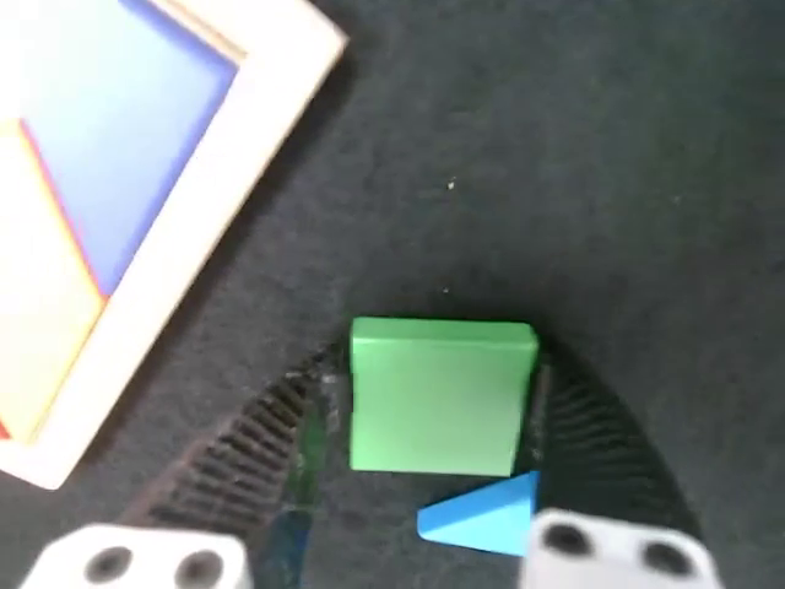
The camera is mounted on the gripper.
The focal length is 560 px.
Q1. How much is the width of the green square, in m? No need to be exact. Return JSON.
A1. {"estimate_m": 0.03}

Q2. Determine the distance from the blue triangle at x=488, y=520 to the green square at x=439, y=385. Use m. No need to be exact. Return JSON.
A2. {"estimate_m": 0.04}

